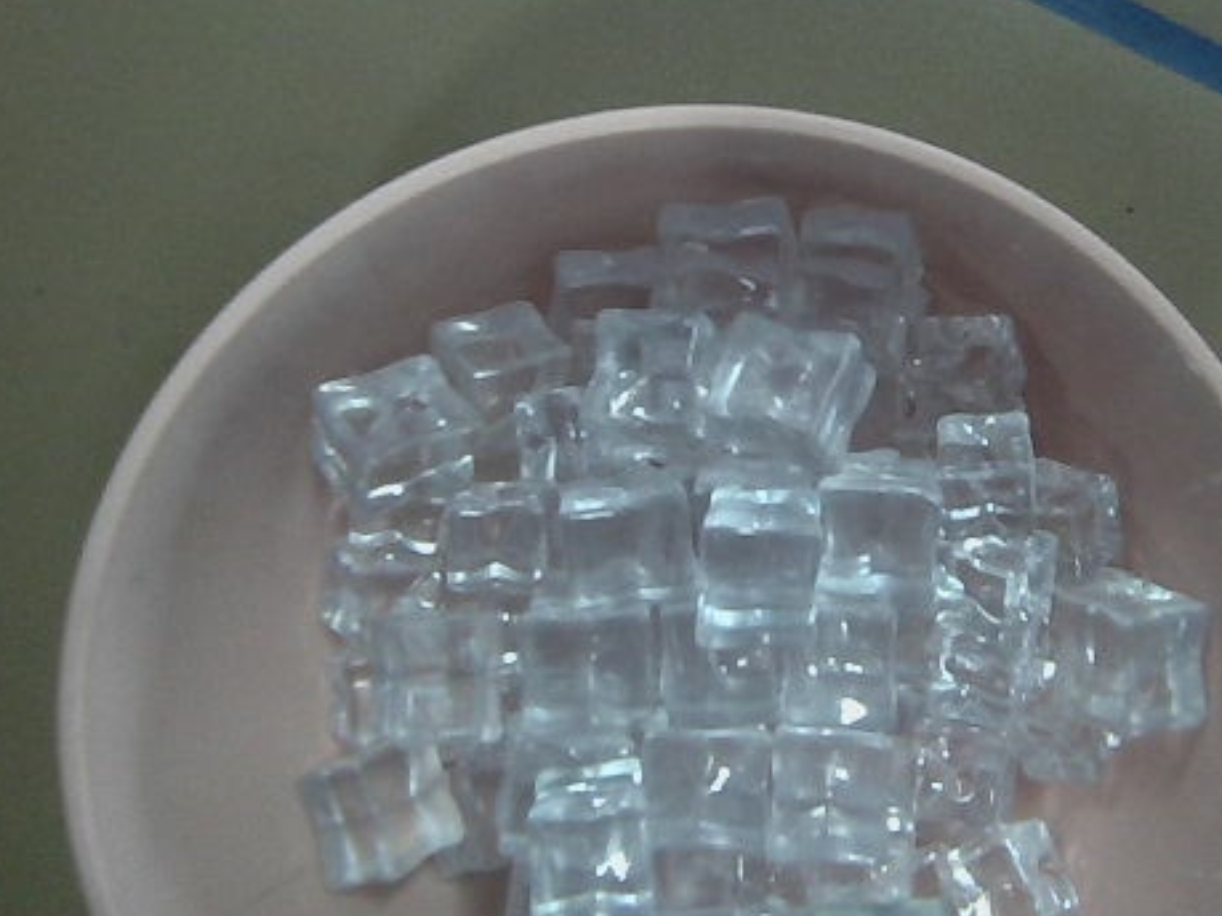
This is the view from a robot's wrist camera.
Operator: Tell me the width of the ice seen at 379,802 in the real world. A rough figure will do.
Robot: ~3 centimetres
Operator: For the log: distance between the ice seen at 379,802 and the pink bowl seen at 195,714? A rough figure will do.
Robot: ~4 centimetres
